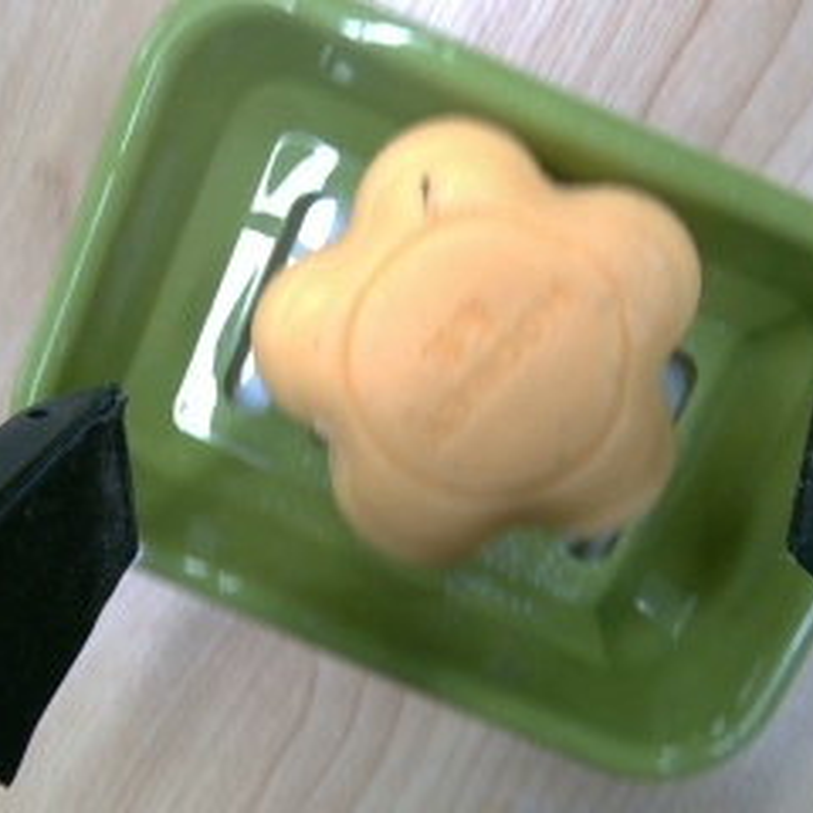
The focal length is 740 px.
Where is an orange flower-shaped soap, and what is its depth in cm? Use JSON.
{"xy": [482, 330], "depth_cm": 8.9}
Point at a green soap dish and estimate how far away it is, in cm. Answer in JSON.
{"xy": [177, 221], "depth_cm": 11.8}
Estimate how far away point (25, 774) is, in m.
0.160
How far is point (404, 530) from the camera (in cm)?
9.6
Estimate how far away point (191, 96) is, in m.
0.104
